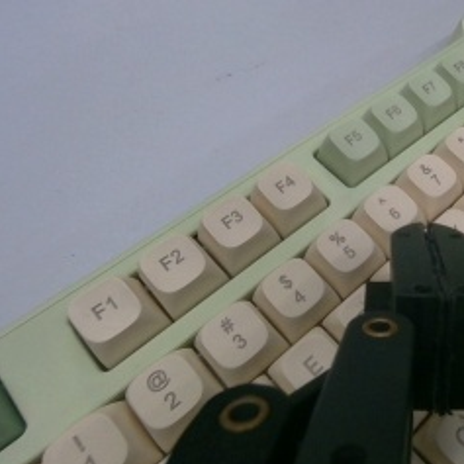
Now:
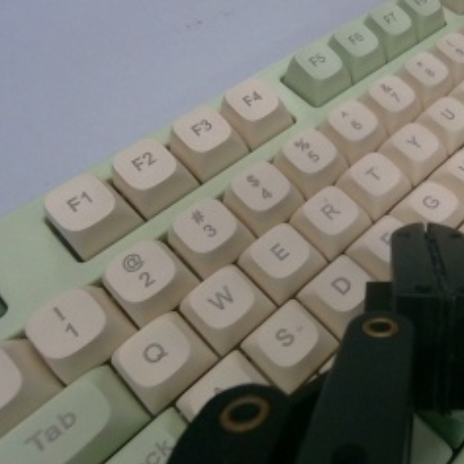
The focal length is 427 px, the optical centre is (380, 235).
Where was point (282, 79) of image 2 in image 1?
[316, 154]
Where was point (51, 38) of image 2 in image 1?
[83, 93]
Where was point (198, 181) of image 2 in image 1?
[228, 275]
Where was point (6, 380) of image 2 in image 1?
out of view
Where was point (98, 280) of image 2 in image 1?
[122, 394]
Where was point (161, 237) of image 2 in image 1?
[188, 343]
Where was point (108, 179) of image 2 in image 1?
[133, 272]
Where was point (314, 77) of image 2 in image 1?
[349, 157]
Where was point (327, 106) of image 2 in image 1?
[363, 186]
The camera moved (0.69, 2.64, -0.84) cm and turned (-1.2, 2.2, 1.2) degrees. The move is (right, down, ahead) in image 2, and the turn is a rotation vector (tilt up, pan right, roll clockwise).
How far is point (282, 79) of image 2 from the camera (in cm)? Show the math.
Match in image 1: (316, 154)
Lens distortion: small
Corrected for the turn = (316, 154) rotated by (1.2, -2.2, -1.2) degrees = (297, 146)
Parallax in y = 146 - 79 = 67 px
Pixels from centre = 146 - 235 = -89 px
Depth = (focal length * move down - pixels from centre * move ahead) / parallax = (427 * 2.64 - (-89) * (-0.84)) / 67 = (1127.28 - 74.76) / 67 = 1052.52 / 67 = 15.7 cm
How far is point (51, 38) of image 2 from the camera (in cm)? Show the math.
Match in image 1: (83, 93)
Lens distortion: small
Corrected for the turn = (83, 93) rotated by (1.2, -2.2, -1.2) degrees = (53, 85)
Parallax in y = 85 - 38 = 47 px
Pixels from centre = 85 - 235 = -150 px
Depth = (focal length * move down - pixels from centre * move ahead) / parallax = (427 * 2.64 - (-150) * (-0.84)) / 47 = (1127.28 - 126) / 47 = 1001.28 / 47 = 21.3 cm
